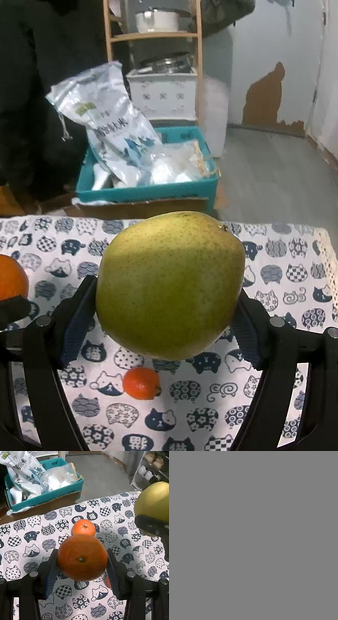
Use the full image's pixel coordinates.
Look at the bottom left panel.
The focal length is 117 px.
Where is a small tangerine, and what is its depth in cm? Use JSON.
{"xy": [83, 527], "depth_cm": 30.6}
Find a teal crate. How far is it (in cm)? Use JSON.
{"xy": [48, 497], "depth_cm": 46.9}
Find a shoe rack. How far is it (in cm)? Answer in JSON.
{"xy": [162, 456], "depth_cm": 74.4}
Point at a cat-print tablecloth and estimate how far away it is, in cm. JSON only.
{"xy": [21, 545], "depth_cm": 28.9}
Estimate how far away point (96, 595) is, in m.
0.251
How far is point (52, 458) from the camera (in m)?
0.631
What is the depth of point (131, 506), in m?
0.437
